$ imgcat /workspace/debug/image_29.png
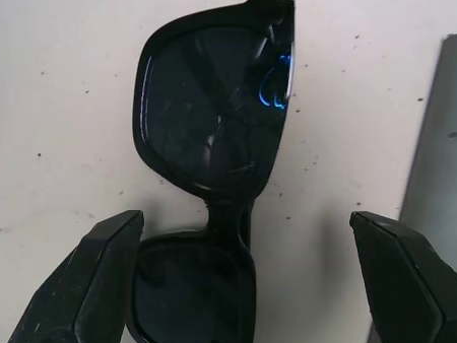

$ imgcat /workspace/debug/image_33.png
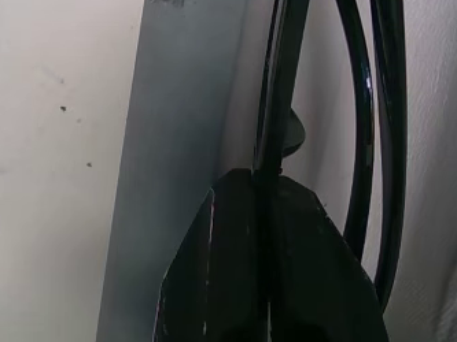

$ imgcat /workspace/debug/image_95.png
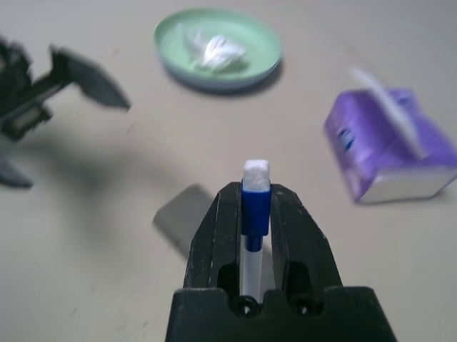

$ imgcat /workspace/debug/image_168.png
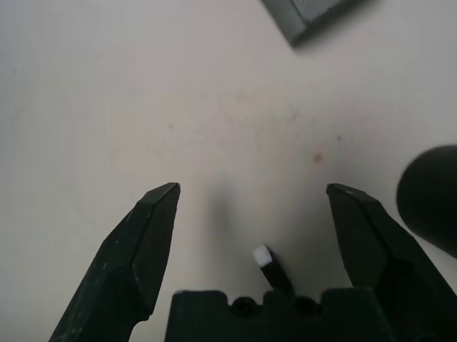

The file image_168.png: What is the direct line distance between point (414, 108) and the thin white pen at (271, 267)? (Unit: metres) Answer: Going straight from point (414, 108) to the thin white pen at (271, 267) covers 0.125 meters.
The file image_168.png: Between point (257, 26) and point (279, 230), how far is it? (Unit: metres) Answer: As the crow flies, point (279, 230) to point (257, 26) is 0.118 meters.
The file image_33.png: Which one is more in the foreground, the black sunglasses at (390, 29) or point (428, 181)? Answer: Looking at the black sunglasses at (390, 29) and point (428, 181), what sits nearer the lens is the black sunglasses at (390, 29).
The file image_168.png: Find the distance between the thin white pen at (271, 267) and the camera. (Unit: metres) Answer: From the look of it, the thin white pen at (271, 267) is 0.171 meters from the camera.
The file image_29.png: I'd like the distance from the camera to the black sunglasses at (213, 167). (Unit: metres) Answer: The camera's distance to the black sunglasses at (213, 167) comes out to 0.131 meters.
